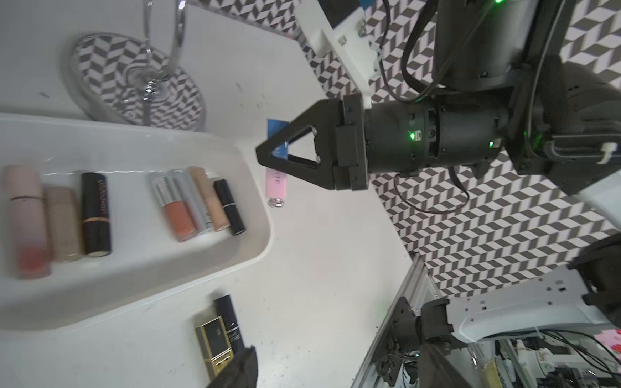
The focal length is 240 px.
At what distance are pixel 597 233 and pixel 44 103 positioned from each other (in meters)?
0.980

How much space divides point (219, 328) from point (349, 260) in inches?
12.36

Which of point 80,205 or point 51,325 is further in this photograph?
point 80,205

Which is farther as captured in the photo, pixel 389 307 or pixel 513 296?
pixel 389 307

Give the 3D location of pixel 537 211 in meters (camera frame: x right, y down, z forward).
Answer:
(0.555, 0.039, 0.546)

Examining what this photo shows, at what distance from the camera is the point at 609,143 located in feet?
0.473

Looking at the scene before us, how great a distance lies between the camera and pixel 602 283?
0.824 feet

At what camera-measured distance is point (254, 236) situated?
1.138ft

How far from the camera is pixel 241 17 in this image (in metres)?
0.613

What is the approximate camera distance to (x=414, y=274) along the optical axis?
677 mm

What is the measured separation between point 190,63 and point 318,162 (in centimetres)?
38.4

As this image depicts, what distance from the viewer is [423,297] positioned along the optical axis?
65.6 cm

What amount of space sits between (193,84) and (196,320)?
0.334 meters

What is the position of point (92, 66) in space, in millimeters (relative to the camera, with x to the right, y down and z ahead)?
(-264, -143, 326)

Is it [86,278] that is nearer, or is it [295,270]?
[86,278]

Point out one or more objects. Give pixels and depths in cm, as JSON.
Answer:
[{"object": "lipstick", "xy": [276, 181], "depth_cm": 27.0}]

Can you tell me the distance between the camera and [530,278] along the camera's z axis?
1.930 ft

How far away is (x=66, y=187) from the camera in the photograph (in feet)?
0.855
